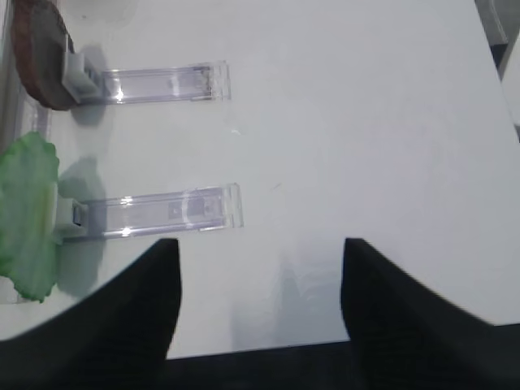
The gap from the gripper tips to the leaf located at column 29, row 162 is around 0.221 m.
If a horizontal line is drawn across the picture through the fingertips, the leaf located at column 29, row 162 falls above it.
